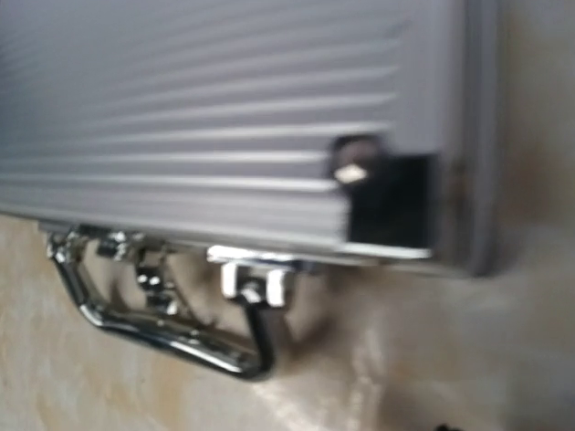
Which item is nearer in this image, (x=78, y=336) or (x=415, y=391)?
(x=415, y=391)

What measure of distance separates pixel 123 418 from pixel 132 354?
27mm

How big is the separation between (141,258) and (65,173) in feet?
0.14

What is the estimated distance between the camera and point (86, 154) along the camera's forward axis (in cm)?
11.3

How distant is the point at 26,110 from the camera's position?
0.451ft

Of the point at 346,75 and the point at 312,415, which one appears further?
the point at 312,415

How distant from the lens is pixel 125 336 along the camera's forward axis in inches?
6.45

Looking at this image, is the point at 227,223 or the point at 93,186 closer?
the point at 227,223

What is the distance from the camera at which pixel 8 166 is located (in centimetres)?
13.7

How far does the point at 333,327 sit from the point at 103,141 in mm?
83

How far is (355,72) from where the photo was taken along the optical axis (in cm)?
7.8

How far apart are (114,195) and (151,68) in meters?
0.03

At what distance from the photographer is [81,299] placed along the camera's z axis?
176 mm

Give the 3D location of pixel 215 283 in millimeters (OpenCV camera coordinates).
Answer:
(-25, 24, 164)

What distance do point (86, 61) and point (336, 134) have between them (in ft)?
0.28

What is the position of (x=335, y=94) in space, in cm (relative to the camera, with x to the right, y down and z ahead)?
(0.8, -2.1, 7.9)

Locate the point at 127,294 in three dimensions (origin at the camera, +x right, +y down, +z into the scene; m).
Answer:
(-0.067, 0.033, 0.187)

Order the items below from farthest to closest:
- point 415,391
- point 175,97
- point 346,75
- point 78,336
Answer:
1. point 78,336
2. point 415,391
3. point 175,97
4. point 346,75

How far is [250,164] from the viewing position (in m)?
0.09

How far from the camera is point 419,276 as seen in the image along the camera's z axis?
12.7 centimetres

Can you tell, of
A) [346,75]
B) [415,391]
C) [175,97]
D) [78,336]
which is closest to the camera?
[346,75]

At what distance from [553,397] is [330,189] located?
0.08 m

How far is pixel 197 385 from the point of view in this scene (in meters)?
0.16
